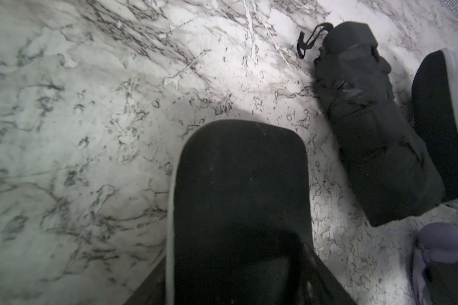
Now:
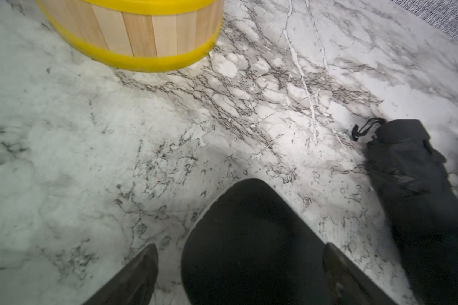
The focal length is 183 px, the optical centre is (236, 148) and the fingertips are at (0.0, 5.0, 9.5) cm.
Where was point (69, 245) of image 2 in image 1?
out of view
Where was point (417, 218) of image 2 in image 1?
[365, 133]
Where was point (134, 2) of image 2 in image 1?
out of view
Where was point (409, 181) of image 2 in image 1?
[357, 93]
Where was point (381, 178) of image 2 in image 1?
[329, 97]
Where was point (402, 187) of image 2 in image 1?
[350, 102]
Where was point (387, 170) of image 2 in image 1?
[335, 86]
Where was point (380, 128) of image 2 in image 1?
[327, 36]
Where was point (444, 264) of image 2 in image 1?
[386, 175]
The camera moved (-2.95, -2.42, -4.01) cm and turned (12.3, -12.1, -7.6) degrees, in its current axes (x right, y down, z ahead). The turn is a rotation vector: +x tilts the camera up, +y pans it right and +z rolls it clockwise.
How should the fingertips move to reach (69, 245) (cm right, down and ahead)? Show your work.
In image 1: out of view, so can't triangulate
Depth ≈ 11.1 cm
Right of the camera ≈ -10.2 cm
Down from the camera ≈ 5.5 cm
Offset = (right, down, depth) - fingertips = (-10.2, 5.5, 11.1) - (0.0, 5.0, 9.5) = (-10.2, 0.5, 1.6) cm
Between the fingers? no
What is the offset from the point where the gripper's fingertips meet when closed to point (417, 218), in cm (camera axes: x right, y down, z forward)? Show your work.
In image 1: (365, 133)
Lens distortion: small, but non-square pixels can throw off triangulation
Depth ≈ 15.7 cm
Right of the camera ≈ 15.5 cm
Down from the camera ≈ 5.6 cm
Offset = (right, down, depth) - fingertips = (15.5, 5.6, 15.7) - (0.0, 5.0, 9.5) = (15.5, 0.6, 6.2) cm
Between the fingers? no
